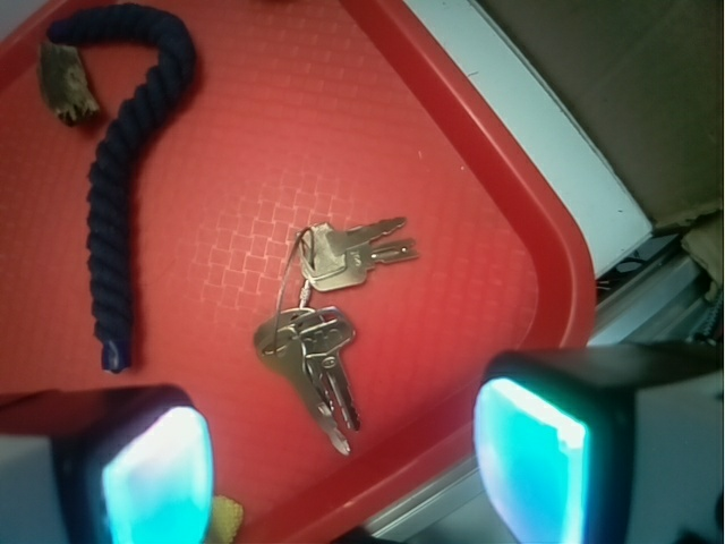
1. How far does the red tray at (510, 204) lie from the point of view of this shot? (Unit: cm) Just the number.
16.2
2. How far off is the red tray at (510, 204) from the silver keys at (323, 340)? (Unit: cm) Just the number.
10.1
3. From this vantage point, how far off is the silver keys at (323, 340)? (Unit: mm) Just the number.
160
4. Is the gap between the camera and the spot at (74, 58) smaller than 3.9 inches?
No.
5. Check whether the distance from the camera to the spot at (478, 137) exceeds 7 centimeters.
Yes.
